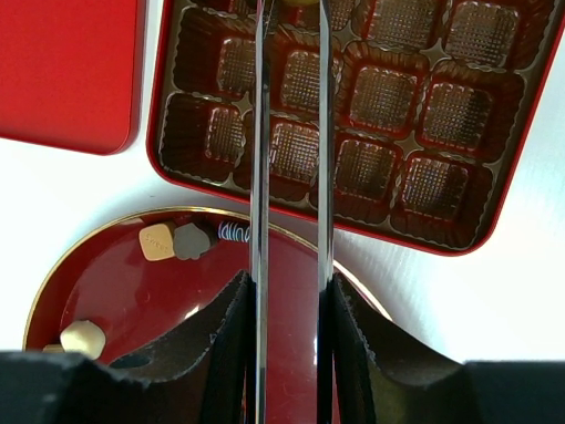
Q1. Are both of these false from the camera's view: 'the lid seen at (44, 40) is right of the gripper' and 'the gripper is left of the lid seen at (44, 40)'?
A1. yes

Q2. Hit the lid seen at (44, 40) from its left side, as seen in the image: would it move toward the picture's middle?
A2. yes

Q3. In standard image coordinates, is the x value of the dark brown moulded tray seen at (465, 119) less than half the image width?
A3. no

